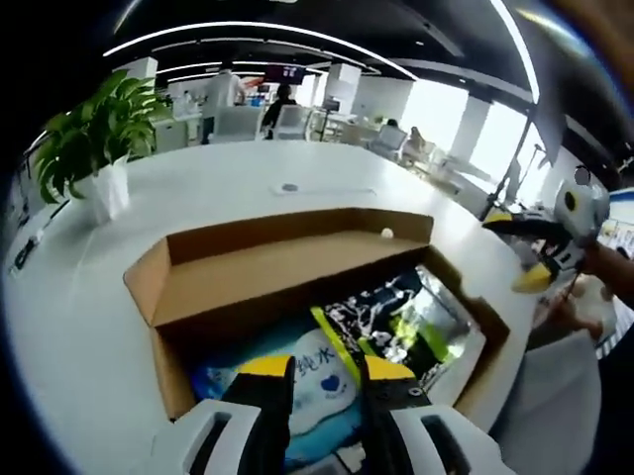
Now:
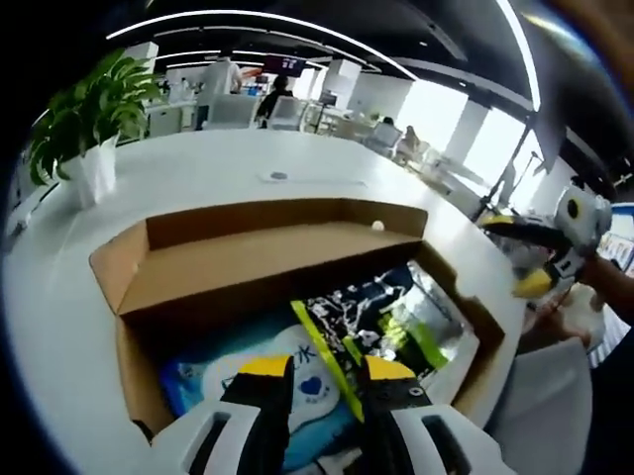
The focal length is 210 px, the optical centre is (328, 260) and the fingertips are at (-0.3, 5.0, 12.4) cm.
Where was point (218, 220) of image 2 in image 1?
[235, 235]
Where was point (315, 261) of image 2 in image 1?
[330, 272]
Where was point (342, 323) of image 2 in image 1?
[357, 326]
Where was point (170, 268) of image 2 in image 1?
[196, 283]
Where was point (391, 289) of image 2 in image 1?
[401, 293]
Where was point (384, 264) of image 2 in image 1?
[394, 270]
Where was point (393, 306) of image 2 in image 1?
[403, 308]
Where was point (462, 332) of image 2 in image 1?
[469, 331]
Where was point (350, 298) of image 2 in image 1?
[363, 303]
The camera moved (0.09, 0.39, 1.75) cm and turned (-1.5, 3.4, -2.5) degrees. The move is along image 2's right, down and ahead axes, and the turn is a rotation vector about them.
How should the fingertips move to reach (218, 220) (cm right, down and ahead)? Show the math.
Same point in image 1: (235, 235)
Lens distortion: too large to triangulate
Estimated depth ≈ 23.2 cm
Right of the camera ≈ -13.6 cm
Down from the camera ≈ -5.0 cm
From the fingertips = (right, down, depth) − fingertips = (-13.6, -5.0, 23.2) − (-0.3, 5.0, 12.4) = (-13.3, -10.0, 10.8) cm
Would the fingertips close on that exact spot? no
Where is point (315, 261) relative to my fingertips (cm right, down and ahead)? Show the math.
Same point in image 1: (330, 272)
Lens distortion: small
Without the rotation = (330, 272) rotated by (1.5, -3.4, 2.5) degrees = (317, 266)
Disparity in y = 266 − 261 = 5 px, too small to triangulate
Estimated depth ≈ 15.4 cm
Right of the camera = (x − centre x) × depth ÷ focal length = (315 − 328) × 15.4 ÷ 210 = -1.0 cm
Down from the camera = (y − centre y) × depth ÷ focal length = (261 − 260) × 15.4 ÷ 210 = 0.1 cm
From the fingertips = (right, down, depth) − fingertips = (-1.0, 0.1, 15.4) − (-0.3, 5.0, 12.4) = (-0.7, -4.9, 3.0) cm
Would the fingertips close on that exact spot? no
